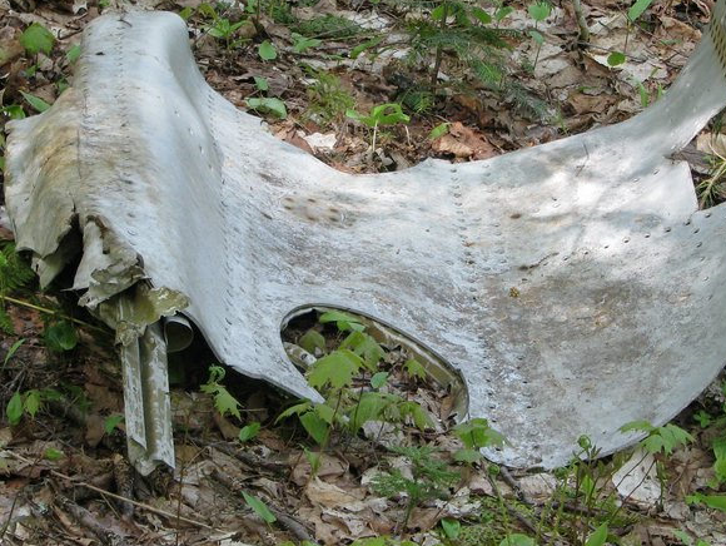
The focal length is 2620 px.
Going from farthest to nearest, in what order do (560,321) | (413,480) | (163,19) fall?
(163,19)
(560,321)
(413,480)

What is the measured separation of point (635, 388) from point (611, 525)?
729 mm

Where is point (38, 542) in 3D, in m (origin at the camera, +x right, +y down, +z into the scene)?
(-0.77, 0.64, 6.25)

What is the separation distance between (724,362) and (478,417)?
707 mm

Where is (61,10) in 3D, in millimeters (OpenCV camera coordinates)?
(-1266, -1104, 11083)

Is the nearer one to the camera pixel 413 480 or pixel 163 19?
pixel 413 480

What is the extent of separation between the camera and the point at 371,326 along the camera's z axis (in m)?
8.01

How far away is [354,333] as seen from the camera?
277 inches

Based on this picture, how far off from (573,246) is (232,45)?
297 centimetres

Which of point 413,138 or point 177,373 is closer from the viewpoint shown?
point 177,373

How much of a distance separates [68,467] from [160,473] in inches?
9.3

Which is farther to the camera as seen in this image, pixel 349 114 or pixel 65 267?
pixel 349 114

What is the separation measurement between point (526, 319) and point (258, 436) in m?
1.26

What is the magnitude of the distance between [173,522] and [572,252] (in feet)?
8.21

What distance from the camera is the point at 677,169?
29.8 feet

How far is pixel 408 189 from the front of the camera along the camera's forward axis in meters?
9.37

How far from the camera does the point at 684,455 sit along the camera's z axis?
756 centimetres

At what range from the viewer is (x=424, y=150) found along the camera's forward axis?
10.5 metres

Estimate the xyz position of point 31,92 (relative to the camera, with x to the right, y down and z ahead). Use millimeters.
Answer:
(-1238, -677, 9866)

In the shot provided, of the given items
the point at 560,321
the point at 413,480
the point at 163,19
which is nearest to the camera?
the point at 413,480

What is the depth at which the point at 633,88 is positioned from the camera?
11379 millimetres

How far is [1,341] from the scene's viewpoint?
7541mm

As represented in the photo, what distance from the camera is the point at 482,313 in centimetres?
832
